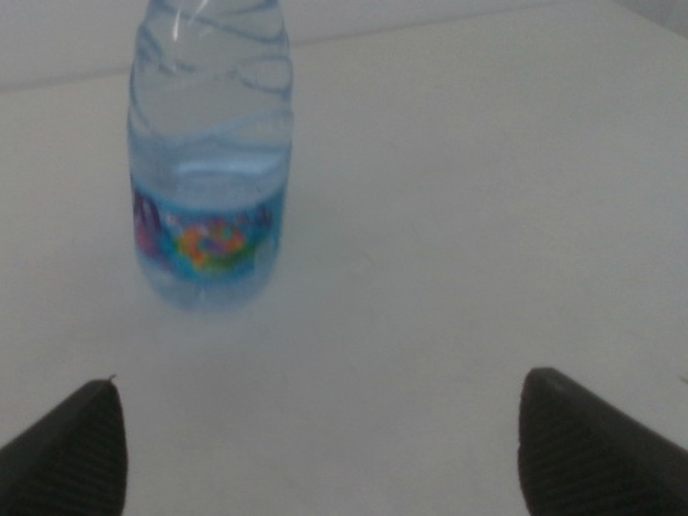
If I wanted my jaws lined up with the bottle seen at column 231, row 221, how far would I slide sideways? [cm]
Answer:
Roughly 2.9 centimetres to the left for the bottle seen at column 231, row 221.
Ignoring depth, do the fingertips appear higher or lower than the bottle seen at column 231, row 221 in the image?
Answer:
The fingertips are lower in the image.
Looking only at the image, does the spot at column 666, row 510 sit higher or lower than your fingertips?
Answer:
In the image, the spot at column 666, row 510 appears lower than the fingertips.
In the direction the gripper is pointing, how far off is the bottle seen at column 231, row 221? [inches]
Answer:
Approximately 5.7 inches.
